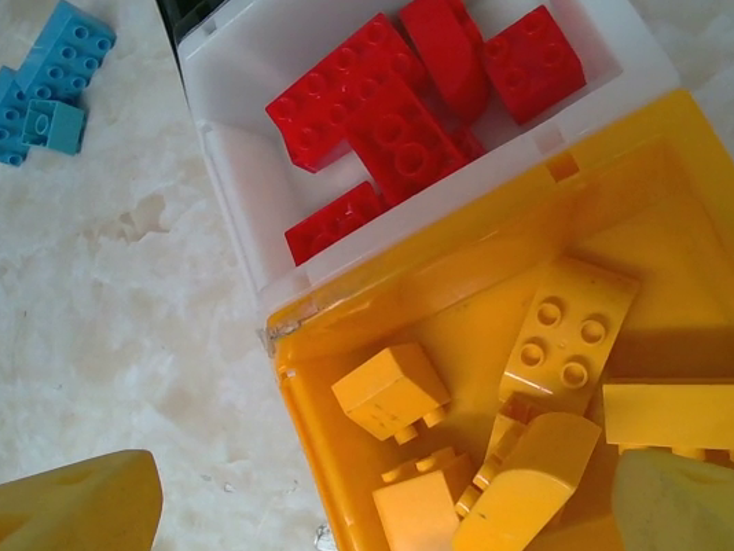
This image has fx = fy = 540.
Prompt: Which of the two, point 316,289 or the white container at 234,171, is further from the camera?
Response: The white container at 234,171

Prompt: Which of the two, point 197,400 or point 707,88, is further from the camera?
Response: Point 197,400

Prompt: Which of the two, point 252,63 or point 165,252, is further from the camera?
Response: Point 165,252

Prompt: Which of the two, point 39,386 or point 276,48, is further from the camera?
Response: Point 39,386

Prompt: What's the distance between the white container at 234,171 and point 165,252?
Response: 100 millimetres

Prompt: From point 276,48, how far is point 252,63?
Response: 12 millimetres

